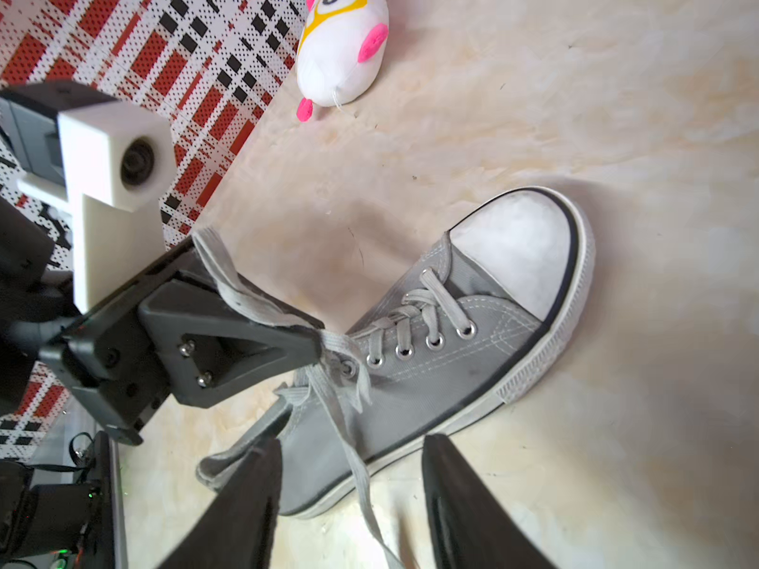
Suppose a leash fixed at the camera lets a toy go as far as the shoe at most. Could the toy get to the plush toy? No
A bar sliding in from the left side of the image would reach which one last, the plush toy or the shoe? The shoe
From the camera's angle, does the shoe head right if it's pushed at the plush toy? No
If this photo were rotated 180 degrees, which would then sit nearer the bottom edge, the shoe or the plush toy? The plush toy
